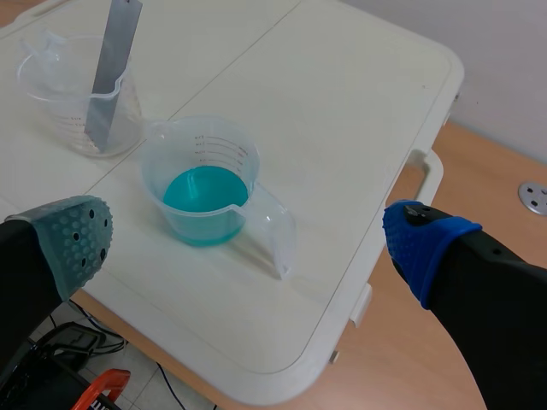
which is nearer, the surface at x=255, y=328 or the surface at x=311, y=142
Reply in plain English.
Of the two, the surface at x=255, y=328 and the surface at x=311, y=142, the one nearest the camera is the surface at x=255, y=328.
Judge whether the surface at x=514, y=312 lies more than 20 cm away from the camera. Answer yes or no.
No
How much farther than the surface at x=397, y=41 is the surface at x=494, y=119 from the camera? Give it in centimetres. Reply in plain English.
The surface at x=494, y=119 is more remote from the camera than the surface at x=397, y=41 by 11.4 cm.
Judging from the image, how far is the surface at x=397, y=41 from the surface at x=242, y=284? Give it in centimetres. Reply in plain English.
In the real scene, the surface at x=397, y=41 and the surface at x=242, y=284 are separated by 46.0 cm, point to point.
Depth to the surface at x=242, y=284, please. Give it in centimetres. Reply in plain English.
Seen from the camera, the surface at x=242, y=284 lies at a depth of 30.6 cm.
